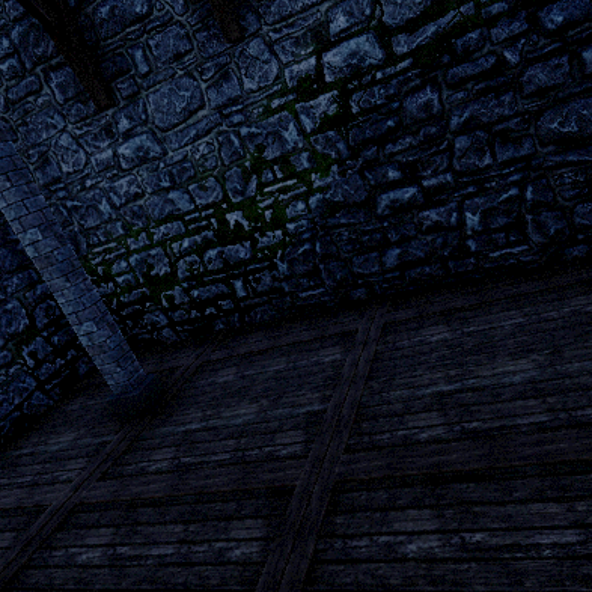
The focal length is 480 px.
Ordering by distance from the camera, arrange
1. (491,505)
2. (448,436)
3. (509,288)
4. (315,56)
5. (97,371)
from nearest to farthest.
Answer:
(491,505) < (448,436) < (509,288) < (315,56) < (97,371)

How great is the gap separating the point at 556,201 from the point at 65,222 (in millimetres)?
7802

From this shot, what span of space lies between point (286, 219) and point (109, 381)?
353 cm

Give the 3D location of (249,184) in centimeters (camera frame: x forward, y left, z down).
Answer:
(766, 69, -162)

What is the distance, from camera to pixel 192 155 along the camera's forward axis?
7.76 metres

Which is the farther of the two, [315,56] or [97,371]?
[97,371]

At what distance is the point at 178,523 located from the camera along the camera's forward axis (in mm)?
4092

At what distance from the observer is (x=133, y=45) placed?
291 inches

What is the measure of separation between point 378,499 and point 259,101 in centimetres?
568

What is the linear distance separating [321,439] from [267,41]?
17.2 ft

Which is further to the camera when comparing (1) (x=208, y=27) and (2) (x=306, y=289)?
(2) (x=306, y=289)

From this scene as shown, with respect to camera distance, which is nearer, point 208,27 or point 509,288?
point 509,288

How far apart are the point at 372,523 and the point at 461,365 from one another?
214 cm

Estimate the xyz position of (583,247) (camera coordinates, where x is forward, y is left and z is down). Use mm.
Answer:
(6006, -3585, -567)

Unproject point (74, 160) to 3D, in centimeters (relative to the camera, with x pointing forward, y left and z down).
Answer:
(838, 358, -212)

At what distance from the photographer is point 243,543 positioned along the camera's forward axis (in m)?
3.56

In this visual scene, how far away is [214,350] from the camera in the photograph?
805 centimetres

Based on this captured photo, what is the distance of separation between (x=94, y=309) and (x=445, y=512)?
4952mm

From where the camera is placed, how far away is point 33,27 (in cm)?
773

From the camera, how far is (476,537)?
2854 millimetres

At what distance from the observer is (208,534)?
3.81 metres

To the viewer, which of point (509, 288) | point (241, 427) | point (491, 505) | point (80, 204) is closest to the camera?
point (491, 505)

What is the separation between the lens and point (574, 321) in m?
4.83
